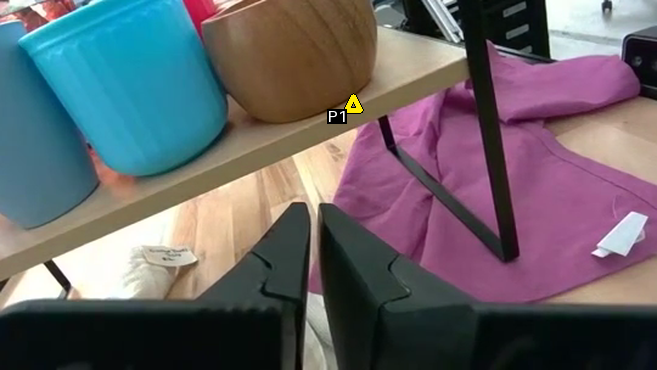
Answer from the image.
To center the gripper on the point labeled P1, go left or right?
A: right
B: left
A
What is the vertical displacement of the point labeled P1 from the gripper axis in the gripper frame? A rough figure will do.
Up by 1 cm.
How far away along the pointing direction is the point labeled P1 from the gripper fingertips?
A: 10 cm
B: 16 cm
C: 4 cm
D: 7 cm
A
